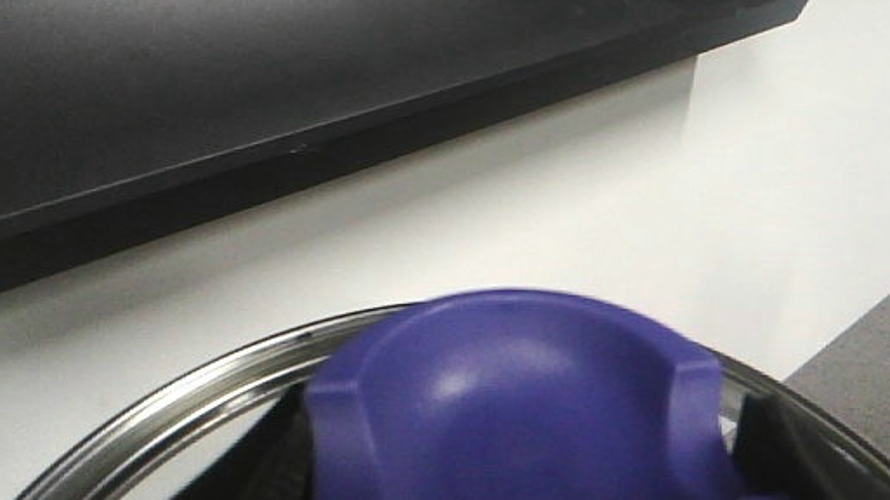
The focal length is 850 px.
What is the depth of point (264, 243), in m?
0.346
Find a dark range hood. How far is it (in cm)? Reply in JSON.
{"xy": [236, 16], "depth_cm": 28.1}
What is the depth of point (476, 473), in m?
0.111
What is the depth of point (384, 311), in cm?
19.8
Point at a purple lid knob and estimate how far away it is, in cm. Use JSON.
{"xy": [533, 497], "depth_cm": 11.0}
